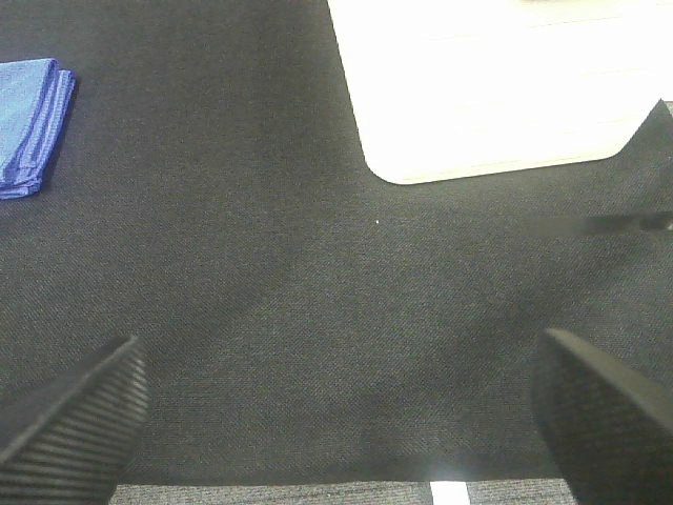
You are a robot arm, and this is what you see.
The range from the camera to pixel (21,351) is 334 millimetres.
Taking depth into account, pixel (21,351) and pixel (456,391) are 271 millimetres apart.
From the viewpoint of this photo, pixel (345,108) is 444 millimetres away.
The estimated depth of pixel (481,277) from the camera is 357 millimetres.
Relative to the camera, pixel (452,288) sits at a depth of 353 millimetres.
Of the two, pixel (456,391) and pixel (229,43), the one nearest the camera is pixel (456,391).
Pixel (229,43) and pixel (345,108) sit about 140 millimetres from each other.
